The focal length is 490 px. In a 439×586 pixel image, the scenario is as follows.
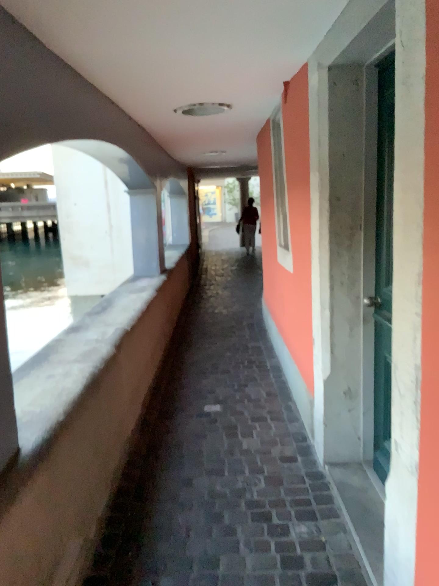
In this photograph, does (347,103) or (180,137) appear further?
(180,137)

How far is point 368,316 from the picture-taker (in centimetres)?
236

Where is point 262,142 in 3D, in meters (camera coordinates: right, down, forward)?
(0.42, -1.37, 4.63)

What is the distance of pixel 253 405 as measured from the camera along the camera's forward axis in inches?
126

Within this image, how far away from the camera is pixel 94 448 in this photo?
2.03 m

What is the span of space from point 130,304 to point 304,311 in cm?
130

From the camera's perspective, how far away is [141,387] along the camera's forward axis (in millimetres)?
3051

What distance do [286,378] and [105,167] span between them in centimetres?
212

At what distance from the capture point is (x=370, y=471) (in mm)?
2336

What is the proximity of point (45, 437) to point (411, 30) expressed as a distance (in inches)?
60.7

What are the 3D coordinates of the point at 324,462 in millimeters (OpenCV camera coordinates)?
(527, 872, 2426)

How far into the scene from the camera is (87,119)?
2.39 m

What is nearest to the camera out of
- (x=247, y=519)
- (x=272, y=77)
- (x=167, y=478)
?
(x=247, y=519)

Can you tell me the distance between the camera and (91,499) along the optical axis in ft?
6.44

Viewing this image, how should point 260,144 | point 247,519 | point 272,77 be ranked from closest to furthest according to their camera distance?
point 247,519 → point 272,77 → point 260,144

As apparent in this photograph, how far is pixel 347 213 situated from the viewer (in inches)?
88.3

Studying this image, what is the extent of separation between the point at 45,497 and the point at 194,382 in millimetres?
2139

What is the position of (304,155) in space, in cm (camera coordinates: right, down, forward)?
(45, -69, 259)

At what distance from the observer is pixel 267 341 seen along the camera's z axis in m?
4.49

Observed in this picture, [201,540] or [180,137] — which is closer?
[201,540]

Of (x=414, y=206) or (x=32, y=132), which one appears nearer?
(x=414, y=206)

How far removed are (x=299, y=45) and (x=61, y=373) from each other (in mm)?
1738

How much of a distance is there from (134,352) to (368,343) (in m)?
1.41
